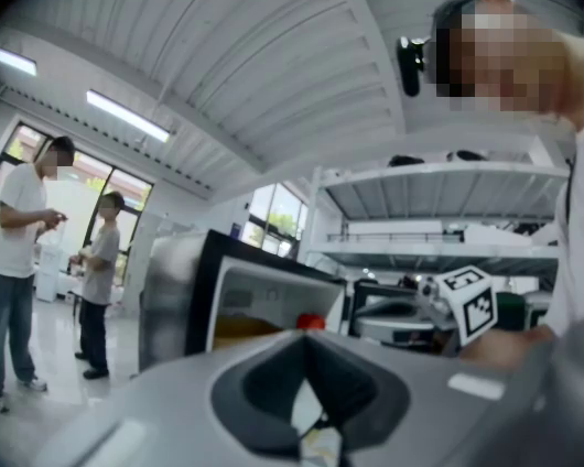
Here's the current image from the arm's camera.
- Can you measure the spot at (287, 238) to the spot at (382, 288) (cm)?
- 544.7 cm.
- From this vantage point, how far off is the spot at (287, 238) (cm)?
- 584.0 cm.
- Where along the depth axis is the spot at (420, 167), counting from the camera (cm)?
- 69.2 cm.
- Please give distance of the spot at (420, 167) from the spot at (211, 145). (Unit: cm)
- 264.9 cm.
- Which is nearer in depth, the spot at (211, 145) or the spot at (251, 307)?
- The spot at (251, 307).
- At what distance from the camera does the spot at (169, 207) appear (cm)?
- 297.5 cm.
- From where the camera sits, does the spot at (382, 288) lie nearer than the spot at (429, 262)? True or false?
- True.
